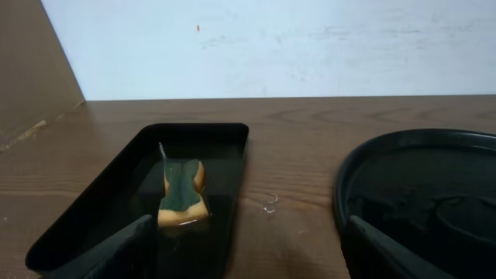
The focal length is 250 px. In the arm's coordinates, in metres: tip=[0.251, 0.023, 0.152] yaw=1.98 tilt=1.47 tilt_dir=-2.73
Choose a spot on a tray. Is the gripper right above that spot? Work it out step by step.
Tray: pixel (119, 198)
Where the gripper would land: below the picture
Offset right in the picture ≈ -0.190 m
Offset up in the picture ≈ 0.189 m
Picture right, in the arm's axes = (cos(yaw), sin(yaw)) = (cos(1.98), sin(1.98)) = (-0.398, 0.917)
Picture up, in the arm's axes = (-sin(yaw), cos(yaw)) = (-0.917, -0.398)
Move = offset right · picture right + offset up · picture up = -0.190 · (-0.398, 0.917) + 0.189 · (-0.917, -0.398) = (-0.098, -0.249) m
Target = tip + move = (0.251, 0.023) + (-0.098, -0.249) = (0.153, -0.226) m
Distance to move = √((-0.098)² + (-0.249)²) = 0.268 m
Lined up (within 0.02 m)? 0.268 ≥ 0.02, so no
